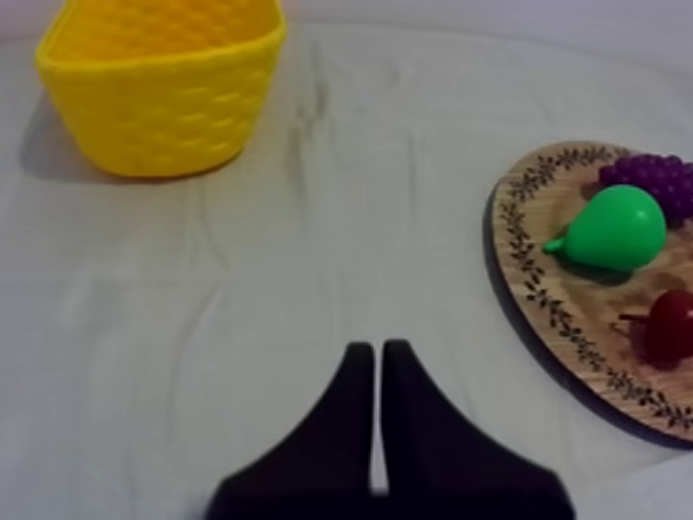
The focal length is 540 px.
**Question:** Which is at a greater distance from the camera, the surface at (224,372) or the surface at (576,76)?
**Answer:** The surface at (576,76)

**Question:** Judging from the image, how far is the surface at (116,179) from the surface at (224,372) in centimetres?
**Answer:** 20.8 cm

**Question:** Distance from the surface at (327,44) to the surface at (576,76) in centimetres?
**Answer:** 33.4 cm

**Question:** For the surface at (100,112) and the surface at (327,44), whose distance to the camera is larger?
**Answer:** The surface at (327,44)

**Question:** is the surface at (145,54) nearer to camera compared to the surface at (472,46)
Yes or no?
**Answer:** Yes

**Question:** Estimate the true distance between the surface at (145,54) and the surface at (100,112). (Unit: centimetres)
**Answer:** 20.4 cm

